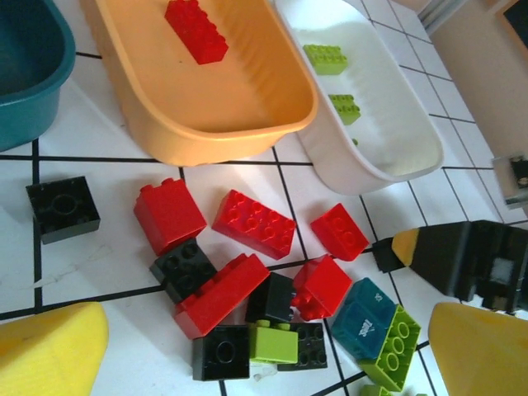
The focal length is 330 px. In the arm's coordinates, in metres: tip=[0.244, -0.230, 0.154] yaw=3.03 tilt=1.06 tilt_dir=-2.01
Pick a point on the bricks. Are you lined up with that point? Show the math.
Bricks: pixel (252, 221)
Where the gripper would land if lowered straight down: (150, 352)
Gap right in the image ≈ 0.057 m
Gap up in the image ≈ 0.095 m
Image right, in the arm's axes = (cos(yaw), sin(yaw)) = (cos(3.03), sin(3.03)) = (-0.994, 0.111)
Image up, in the arm's axes = (-sin(yaw), cos(yaw)) = (-0.111, -0.994)
Move = gap right × image right + gap up × image up = 0.057 × (-0.994, 0.111) + 0.095 × (-0.111, -0.994) = (-0.067, -0.088) m
Goal = tip + move = (0.244, -0.230) + (-0.067, -0.088) = (0.177, -0.318) m
Length of the move = √((-0.067)² + (-0.088)²) = 0.111 m
Lined up (within 0.02 m)? 0.111 ≥ 0.02, so no
